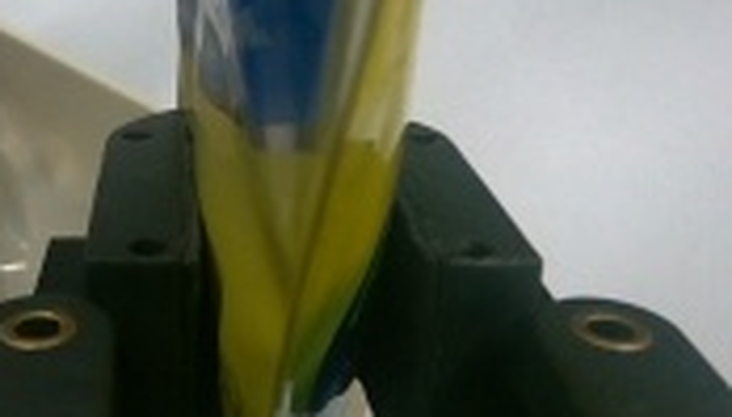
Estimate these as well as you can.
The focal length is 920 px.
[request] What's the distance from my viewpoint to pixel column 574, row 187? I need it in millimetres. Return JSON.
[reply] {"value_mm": 316}
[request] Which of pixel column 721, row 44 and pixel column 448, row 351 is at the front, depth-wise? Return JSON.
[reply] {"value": "pixel column 448, row 351"}
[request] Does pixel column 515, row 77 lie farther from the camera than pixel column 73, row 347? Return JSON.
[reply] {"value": true}
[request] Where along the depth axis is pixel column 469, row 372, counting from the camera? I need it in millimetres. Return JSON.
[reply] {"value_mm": 83}
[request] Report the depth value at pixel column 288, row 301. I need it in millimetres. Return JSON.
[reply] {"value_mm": 79}
